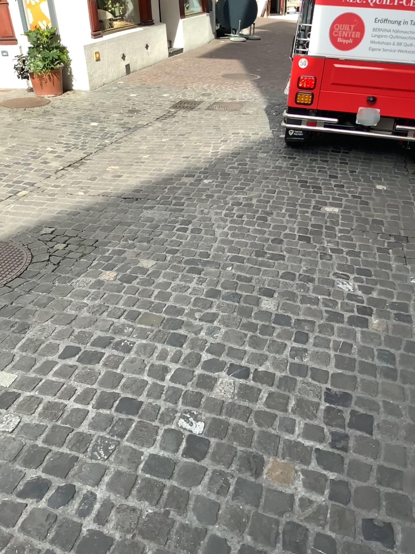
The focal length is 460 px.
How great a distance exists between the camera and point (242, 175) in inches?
168

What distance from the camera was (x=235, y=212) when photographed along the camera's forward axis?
3543 millimetres

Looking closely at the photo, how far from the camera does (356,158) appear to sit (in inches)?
187

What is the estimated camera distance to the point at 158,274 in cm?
276

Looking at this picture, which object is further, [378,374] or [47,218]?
[47,218]

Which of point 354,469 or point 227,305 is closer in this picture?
point 354,469

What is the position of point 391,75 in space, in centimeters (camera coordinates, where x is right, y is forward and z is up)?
(157, 390, 166)

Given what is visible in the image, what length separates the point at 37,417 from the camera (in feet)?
5.98

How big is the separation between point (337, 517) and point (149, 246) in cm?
202

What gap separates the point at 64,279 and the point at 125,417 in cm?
118

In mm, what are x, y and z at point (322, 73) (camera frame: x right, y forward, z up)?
(1020, 4055, 1742)

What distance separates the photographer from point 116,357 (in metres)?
2.13

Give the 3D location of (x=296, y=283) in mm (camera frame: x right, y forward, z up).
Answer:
(525, 2689, -73)

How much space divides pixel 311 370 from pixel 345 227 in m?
1.59

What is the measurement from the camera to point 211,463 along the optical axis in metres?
1.66

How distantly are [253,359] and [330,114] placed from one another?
114 inches

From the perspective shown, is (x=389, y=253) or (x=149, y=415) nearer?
(x=149, y=415)

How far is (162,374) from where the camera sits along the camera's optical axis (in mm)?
2035

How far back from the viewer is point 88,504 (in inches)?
59.7

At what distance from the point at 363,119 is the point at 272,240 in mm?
1765

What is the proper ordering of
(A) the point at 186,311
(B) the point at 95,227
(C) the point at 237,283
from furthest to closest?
(B) the point at 95,227
(C) the point at 237,283
(A) the point at 186,311

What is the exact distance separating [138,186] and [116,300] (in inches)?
71.0

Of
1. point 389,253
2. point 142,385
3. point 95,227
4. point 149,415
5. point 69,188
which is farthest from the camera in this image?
point 69,188
